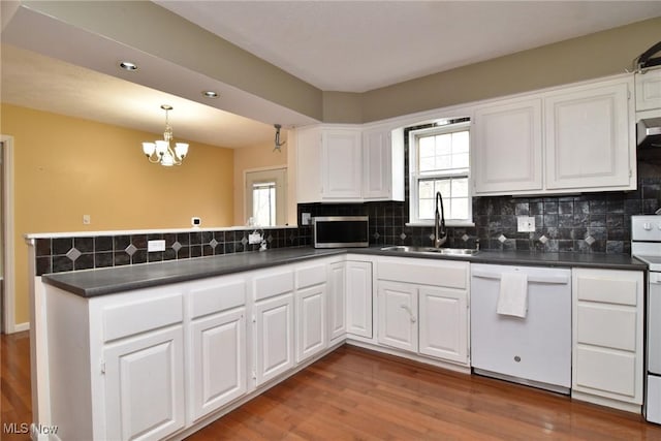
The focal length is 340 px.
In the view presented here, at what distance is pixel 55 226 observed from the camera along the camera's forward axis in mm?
3895

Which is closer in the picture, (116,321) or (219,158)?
(116,321)

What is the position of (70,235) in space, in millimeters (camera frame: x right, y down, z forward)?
(-1433, 85, 1860)

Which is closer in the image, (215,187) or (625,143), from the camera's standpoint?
(625,143)

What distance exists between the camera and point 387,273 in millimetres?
2799

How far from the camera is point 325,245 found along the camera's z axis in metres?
3.18

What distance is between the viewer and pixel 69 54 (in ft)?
6.07

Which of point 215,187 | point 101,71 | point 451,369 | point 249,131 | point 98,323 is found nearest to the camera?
point 98,323

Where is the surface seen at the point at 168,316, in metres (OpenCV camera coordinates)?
(-0.81, 0.48, 1.69)

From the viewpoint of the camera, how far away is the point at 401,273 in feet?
8.95

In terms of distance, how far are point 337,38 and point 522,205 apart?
195cm

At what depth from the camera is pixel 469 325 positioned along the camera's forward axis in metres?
2.45

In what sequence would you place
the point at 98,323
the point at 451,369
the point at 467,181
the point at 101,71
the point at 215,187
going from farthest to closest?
the point at 215,187, the point at 467,181, the point at 451,369, the point at 101,71, the point at 98,323

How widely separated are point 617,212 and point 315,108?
255 cm

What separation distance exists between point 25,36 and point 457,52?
2675 mm

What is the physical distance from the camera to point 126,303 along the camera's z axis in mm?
1533

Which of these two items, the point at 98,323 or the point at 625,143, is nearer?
the point at 98,323

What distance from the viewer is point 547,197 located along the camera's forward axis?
2650 mm

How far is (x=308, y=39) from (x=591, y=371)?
2.82 meters

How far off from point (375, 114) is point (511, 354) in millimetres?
2345

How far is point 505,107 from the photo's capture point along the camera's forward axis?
2.61 metres

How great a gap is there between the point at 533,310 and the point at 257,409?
1.88 meters

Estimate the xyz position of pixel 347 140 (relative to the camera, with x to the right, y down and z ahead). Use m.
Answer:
(0.17, -0.79, 3.36)
